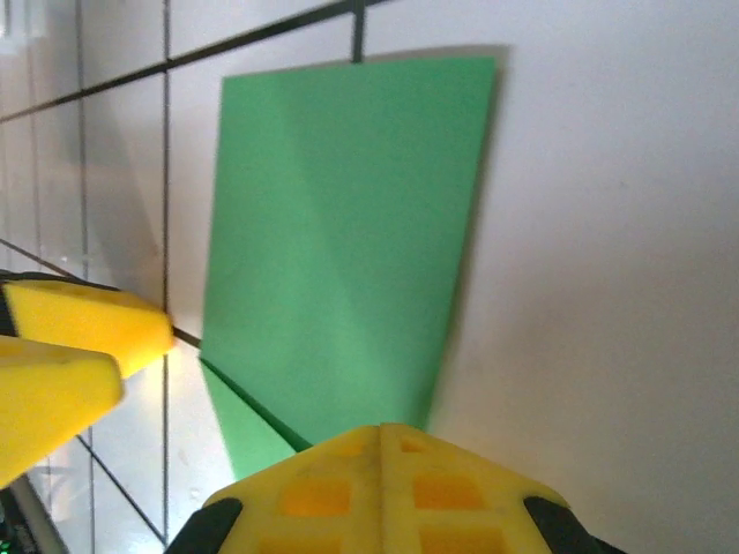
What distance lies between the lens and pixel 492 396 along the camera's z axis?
88 millimetres

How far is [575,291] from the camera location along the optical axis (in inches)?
2.99

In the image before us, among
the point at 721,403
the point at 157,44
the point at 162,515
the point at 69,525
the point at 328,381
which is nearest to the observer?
the point at 721,403

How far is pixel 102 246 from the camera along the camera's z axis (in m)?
0.228

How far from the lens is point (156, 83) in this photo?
174 millimetres

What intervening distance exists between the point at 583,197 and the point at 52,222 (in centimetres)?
31.8

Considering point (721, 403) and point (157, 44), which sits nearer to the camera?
point (721, 403)

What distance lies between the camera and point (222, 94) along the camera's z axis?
14.4cm

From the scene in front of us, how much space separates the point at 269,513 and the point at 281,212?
0.084 meters

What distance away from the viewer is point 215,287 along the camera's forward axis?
0.155 meters

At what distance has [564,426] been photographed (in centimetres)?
7.9

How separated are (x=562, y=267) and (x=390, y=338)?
4.2cm

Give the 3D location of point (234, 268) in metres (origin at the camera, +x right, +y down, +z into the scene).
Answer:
(-0.043, -0.004, 0.146)

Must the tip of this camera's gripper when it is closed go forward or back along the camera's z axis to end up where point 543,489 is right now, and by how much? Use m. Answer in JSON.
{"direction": "back", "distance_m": 0.029}

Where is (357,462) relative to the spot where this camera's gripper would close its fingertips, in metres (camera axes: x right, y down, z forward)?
(-0.004, -0.005, -0.019)

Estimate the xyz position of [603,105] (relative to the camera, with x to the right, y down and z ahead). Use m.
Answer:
(0.037, -0.028, 0.071)

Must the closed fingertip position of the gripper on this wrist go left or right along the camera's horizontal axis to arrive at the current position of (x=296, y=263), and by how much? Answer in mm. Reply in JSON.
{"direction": "left", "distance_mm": 22}

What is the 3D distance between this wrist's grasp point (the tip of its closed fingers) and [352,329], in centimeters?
3.0

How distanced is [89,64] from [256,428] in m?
0.202

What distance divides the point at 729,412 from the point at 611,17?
0.061 meters

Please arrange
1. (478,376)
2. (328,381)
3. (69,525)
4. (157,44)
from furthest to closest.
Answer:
(69,525) > (157,44) > (328,381) > (478,376)

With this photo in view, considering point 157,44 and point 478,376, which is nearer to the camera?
point 478,376

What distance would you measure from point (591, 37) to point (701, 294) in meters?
0.043

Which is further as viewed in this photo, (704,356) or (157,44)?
(157,44)

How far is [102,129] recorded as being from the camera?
0.218 meters

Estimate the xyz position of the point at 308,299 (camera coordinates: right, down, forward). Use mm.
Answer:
(-16, 5, 122)

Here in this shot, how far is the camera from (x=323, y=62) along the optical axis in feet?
0.368
